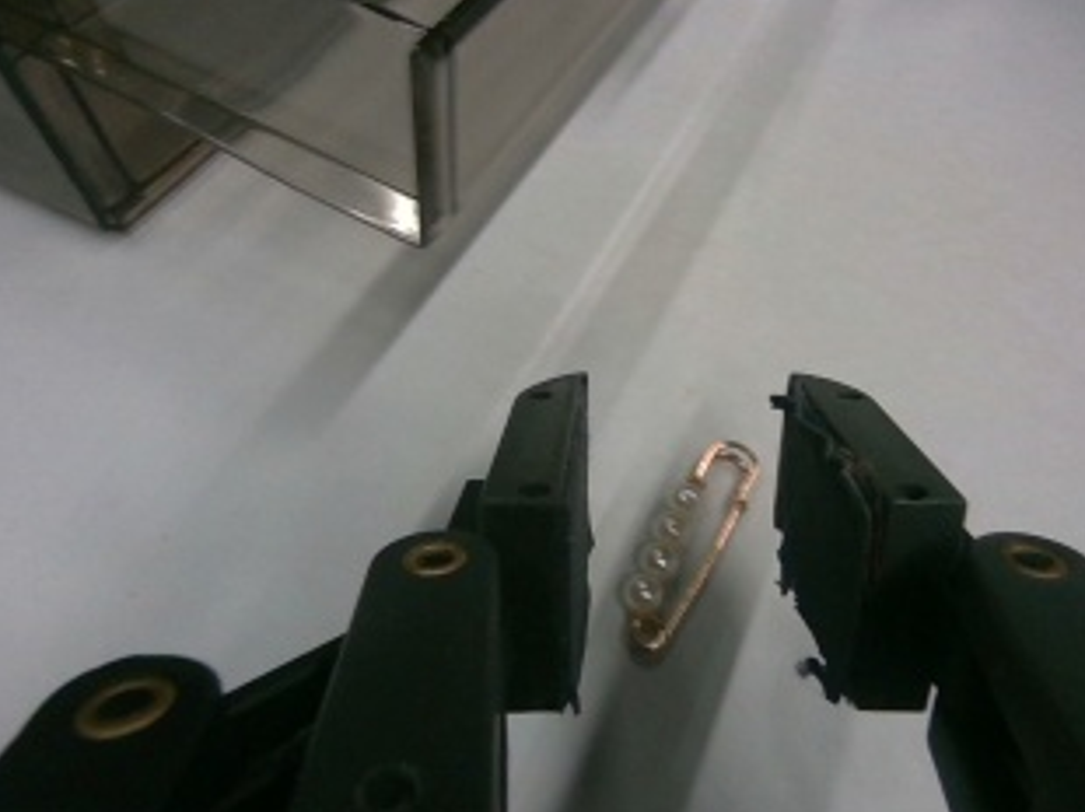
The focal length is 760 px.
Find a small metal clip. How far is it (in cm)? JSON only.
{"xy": [656, 628], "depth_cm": 11.4}
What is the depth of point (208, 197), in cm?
14.7
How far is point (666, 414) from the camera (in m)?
0.133
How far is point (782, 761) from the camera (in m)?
0.107
